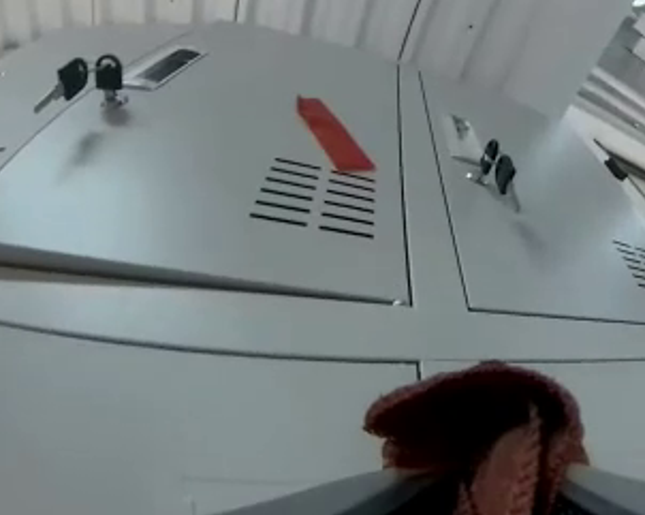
[request] Let me know the depth of the spot at (274, 387). Measure in cm.
[reply] Measured from the camera, the spot at (274, 387) is 14.3 cm away.
[request] Quick one: depth of the spot at (511, 300), in cm?
[reply] The spot at (511, 300) sits 17.8 cm from the camera.
[request] What's the depth to the spot at (535, 347), in cm?
[reply] In this image, the depth of the spot at (535, 347) is roughly 15.6 cm.
[request] Camera-to-spot at (276, 133) range, in cm?
[reply] The spot at (276, 133) is at a depth of 28.0 cm.
[request] How much is the distance from the spot at (250, 456) to the spot at (276, 133), in cm?
[reply] Straight-line distance, the spot at (250, 456) to the spot at (276, 133): 23.7 cm.
[request] Find the distance between the spot at (250, 456) and the camera. Measure in cm.
[reply] From the viewpoint of this photo, the spot at (250, 456) is 12.4 cm away.
[request] Depth ordering question: the spot at (306, 394) in front of the spot at (571, 488) relative to the camera? Reply YES or NO.
[reply] NO
